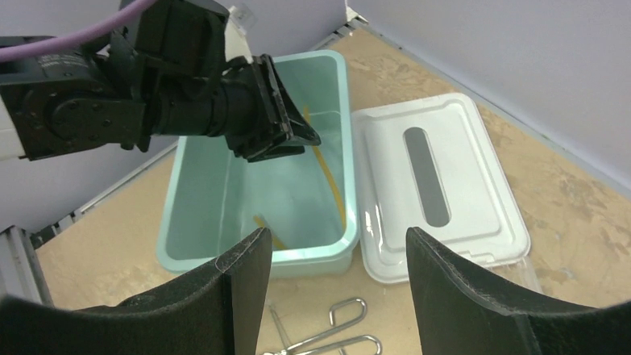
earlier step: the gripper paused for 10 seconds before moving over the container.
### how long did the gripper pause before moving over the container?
it paused for 10 seconds.

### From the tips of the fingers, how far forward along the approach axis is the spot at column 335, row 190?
25.2 cm.

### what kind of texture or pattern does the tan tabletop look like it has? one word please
woodgrain

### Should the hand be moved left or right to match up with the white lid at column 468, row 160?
Right.

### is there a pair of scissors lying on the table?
yes, there's a pair of scissors on the table.

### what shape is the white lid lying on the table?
rectangular with rounded corners

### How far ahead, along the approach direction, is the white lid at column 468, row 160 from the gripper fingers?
27.8 cm.

